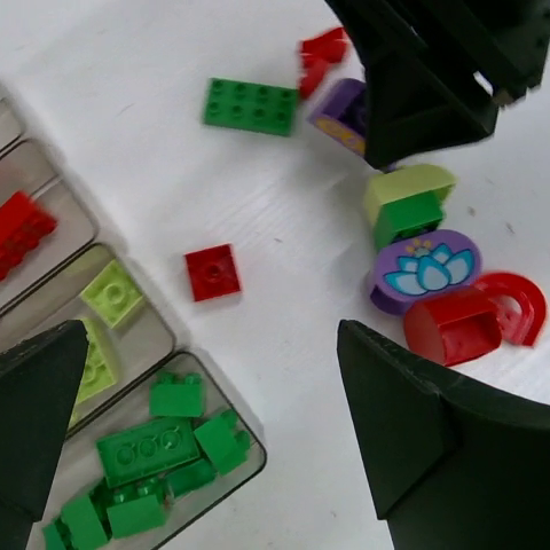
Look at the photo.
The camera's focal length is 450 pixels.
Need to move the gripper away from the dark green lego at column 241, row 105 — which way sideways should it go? left
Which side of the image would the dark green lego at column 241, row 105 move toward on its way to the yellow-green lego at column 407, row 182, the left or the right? right
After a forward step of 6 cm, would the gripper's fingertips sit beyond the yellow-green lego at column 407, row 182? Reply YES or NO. NO
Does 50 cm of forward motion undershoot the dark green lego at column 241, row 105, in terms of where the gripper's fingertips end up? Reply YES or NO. NO
